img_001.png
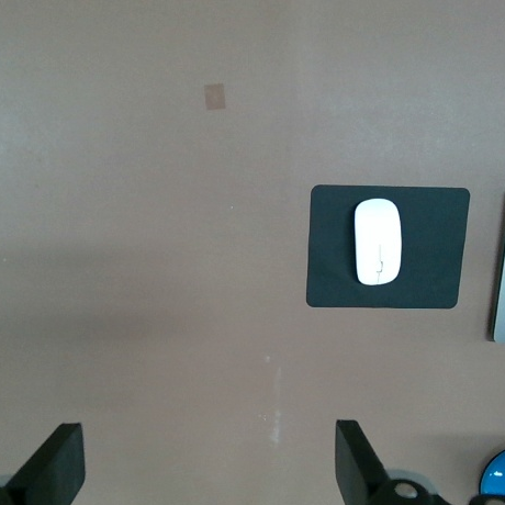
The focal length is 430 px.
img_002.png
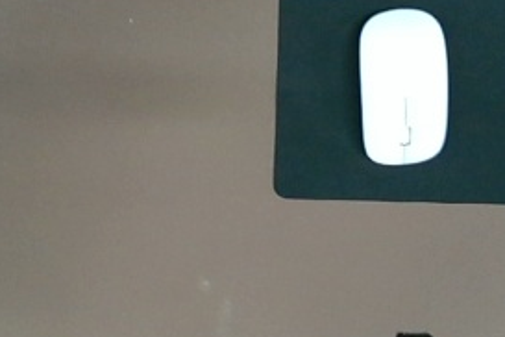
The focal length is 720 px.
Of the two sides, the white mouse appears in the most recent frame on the right.
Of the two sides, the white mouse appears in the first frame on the right.
